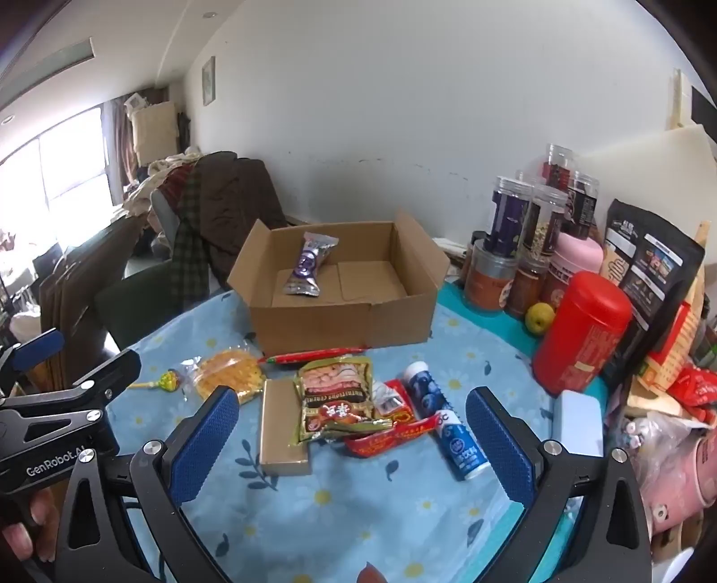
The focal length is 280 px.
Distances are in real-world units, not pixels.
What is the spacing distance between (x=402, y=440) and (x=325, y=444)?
7.9cm

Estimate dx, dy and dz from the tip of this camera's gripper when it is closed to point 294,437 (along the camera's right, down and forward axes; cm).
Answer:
(-5.5, 8.3, 9.8)

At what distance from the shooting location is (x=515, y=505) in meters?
0.184

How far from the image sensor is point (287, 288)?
45.6 centimetres

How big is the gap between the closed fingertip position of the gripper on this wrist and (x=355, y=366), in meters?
0.147

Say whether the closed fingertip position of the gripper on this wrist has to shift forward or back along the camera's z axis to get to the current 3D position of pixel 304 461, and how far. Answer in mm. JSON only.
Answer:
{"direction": "forward", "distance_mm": 80}

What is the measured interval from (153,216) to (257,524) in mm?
1803

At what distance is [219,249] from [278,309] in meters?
0.668

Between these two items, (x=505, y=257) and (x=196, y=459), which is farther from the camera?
(x=505, y=257)

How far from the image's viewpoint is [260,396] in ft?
1.004

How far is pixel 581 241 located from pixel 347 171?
71.3cm

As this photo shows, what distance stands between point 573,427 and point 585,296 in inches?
5.93

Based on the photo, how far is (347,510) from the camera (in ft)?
0.656

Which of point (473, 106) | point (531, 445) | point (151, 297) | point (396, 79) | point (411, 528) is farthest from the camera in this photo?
point (151, 297)

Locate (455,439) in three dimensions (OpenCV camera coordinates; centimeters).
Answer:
(9.8, 12.8, 23.1)

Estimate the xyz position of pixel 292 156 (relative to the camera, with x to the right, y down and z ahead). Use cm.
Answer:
(-25.3, -61.9, 100.1)

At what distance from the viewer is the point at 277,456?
0.211 metres

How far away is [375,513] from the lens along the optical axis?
7.74 inches

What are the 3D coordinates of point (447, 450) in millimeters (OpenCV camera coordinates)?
(97, 150, 248)

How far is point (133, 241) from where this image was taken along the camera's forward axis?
38.86 inches

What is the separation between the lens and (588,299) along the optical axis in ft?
0.746

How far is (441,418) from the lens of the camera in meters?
0.252

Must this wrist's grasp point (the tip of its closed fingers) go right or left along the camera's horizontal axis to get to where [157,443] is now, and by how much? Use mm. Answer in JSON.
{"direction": "left", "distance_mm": 64}

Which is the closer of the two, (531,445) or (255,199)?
(531,445)

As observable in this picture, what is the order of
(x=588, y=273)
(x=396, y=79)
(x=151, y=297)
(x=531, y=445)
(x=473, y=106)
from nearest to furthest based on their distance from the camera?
1. (x=531, y=445)
2. (x=588, y=273)
3. (x=473, y=106)
4. (x=396, y=79)
5. (x=151, y=297)

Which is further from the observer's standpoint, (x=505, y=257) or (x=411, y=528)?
(x=505, y=257)

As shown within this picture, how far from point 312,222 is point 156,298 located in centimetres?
72.1
